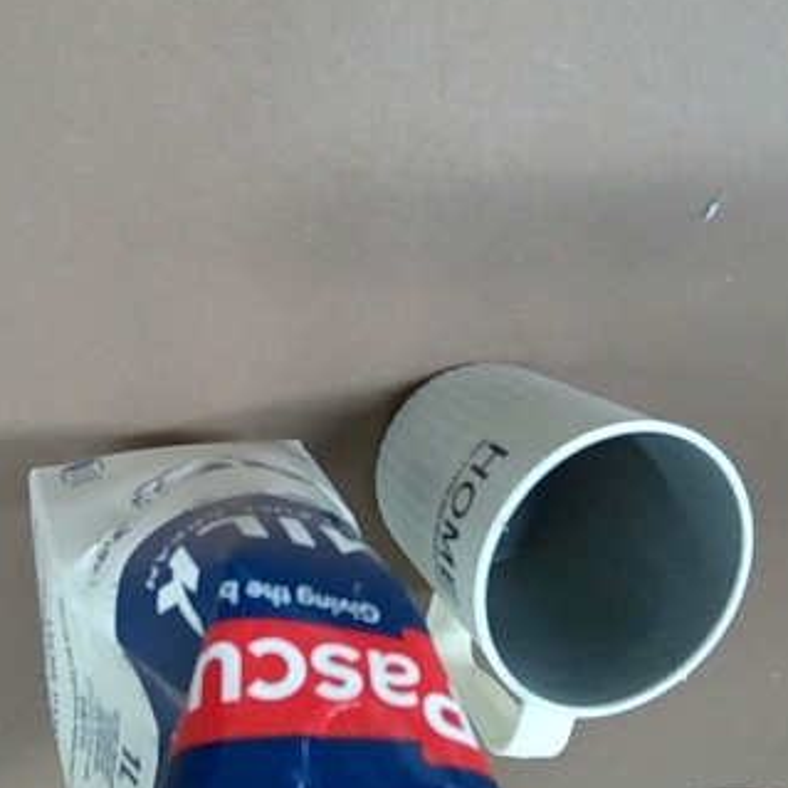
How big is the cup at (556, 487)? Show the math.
Real size: about 10.8 cm
Edges: (503, 366), (649, 698)
Apparent size = sqrt((649 - 503)^2 + (698 - 366)^2) = 363 px
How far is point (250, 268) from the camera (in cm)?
29.4
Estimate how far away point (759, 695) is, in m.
0.407
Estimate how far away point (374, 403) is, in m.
0.318
